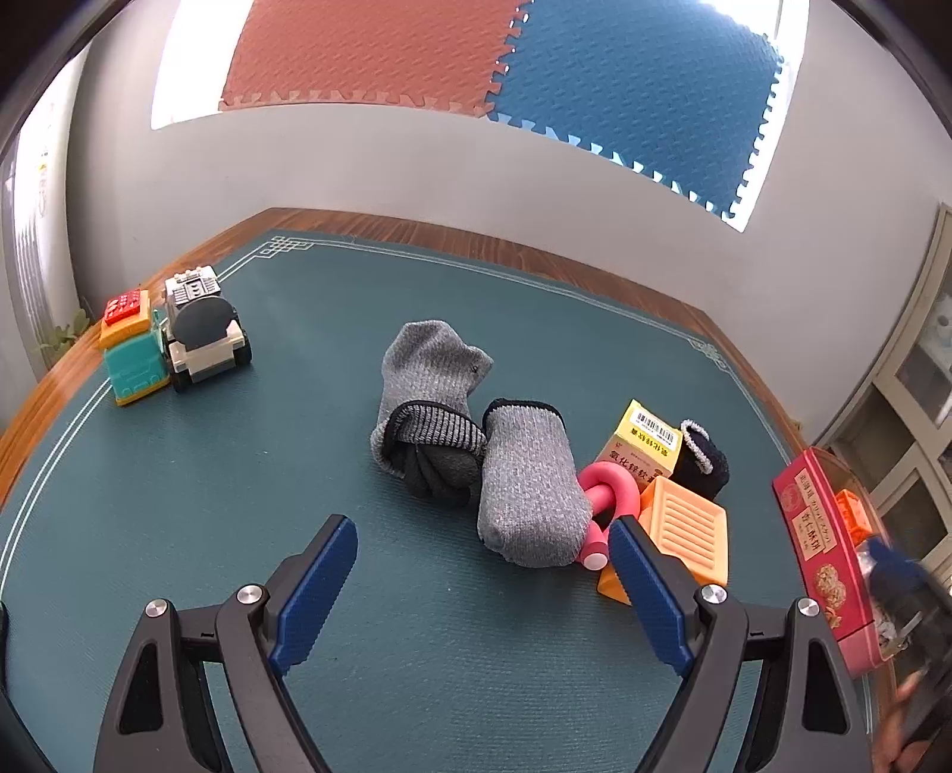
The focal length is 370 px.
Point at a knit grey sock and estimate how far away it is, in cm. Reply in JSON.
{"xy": [527, 488], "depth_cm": 16.0}
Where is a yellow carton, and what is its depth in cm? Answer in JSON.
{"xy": [646, 443], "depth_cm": 20.5}
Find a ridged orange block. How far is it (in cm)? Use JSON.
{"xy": [691, 530], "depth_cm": 16.4}
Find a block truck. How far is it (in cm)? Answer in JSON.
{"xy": [200, 330], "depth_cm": 18.3}
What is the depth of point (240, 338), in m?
0.22
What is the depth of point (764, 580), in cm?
20.9
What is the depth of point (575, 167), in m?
0.55
